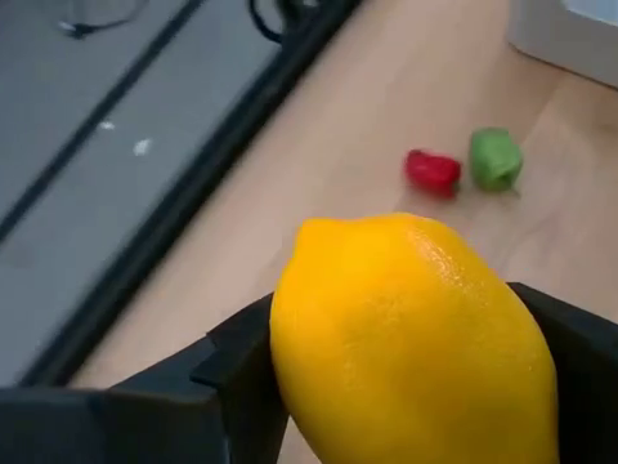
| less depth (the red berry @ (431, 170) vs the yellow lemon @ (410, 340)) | The yellow lemon |
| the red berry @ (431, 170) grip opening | 3.4 cm |
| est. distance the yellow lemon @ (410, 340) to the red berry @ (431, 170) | 18.9 cm |
